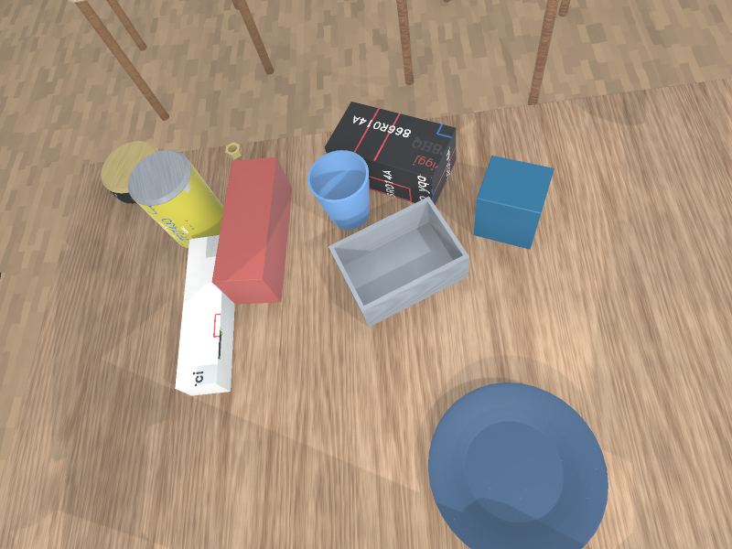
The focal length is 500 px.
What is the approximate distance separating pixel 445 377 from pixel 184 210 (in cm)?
34.0

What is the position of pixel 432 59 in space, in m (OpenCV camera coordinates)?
(0.211, -0.681, 1.591)

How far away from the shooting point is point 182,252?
0.637 meters

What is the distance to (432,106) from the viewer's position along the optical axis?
1511 millimetres

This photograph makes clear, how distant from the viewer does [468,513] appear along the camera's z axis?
0.455 meters

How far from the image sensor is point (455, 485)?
1.532ft

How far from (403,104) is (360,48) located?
0.295 m

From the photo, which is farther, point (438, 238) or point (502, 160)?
point (438, 238)

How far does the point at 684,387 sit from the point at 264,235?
0.449 m

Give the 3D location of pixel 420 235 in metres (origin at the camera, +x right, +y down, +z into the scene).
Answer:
(0.064, -0.046, 0.592)

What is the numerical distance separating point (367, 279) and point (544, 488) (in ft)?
0.909

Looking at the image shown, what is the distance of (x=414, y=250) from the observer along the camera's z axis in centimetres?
58.5

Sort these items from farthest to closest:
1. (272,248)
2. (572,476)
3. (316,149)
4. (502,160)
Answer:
(316,149) > (272,248) > (502,160) > (572,476)

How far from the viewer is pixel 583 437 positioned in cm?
46.2

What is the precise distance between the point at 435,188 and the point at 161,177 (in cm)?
30.8

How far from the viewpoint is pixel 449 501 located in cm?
45.8

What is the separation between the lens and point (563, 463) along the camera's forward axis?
1.528ft

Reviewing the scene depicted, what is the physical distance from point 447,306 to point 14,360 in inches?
52.69

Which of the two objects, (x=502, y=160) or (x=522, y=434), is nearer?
(x=522, y=434)

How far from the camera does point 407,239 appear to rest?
0.592 meters

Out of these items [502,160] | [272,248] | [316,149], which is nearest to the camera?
[502,160]

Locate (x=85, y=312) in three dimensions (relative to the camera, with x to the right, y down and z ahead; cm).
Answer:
(-34.8, 4.7, 62.2)
